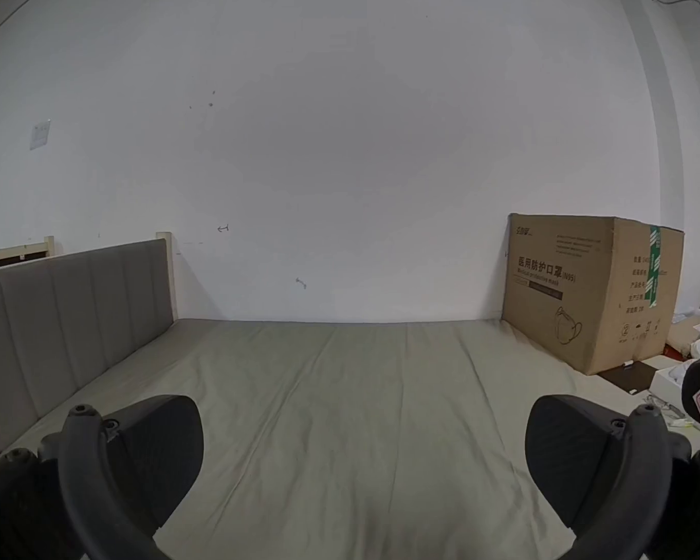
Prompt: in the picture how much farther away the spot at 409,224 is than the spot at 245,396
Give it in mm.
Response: 505 millimeters

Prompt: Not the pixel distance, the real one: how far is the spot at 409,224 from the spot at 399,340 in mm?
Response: 472 millimeters

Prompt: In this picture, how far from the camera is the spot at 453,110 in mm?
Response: 1067 millimeters

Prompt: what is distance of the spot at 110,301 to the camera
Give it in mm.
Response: 719 millimeters

